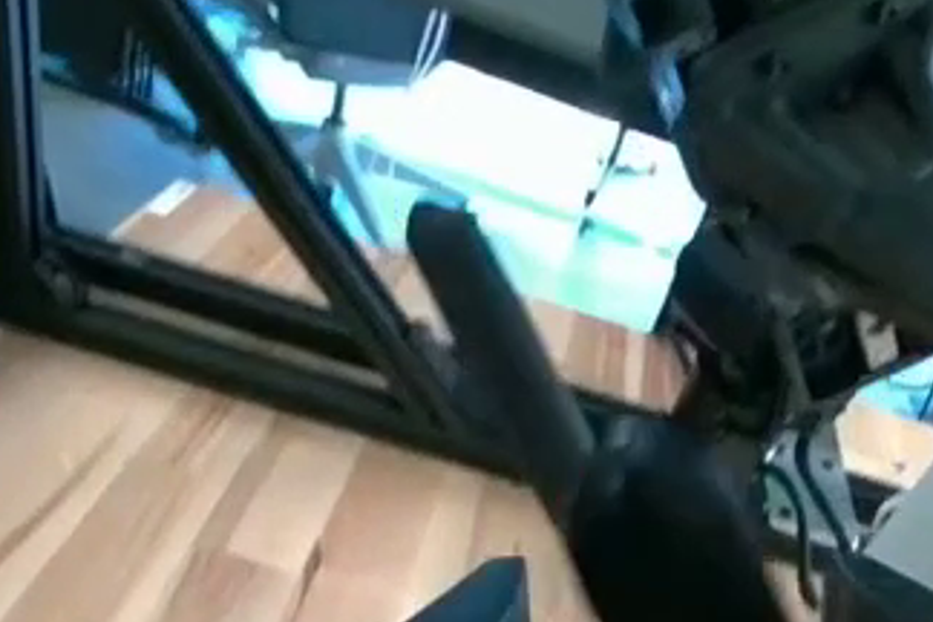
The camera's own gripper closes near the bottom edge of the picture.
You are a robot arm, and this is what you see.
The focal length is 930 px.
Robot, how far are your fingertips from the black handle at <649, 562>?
1.7 cm
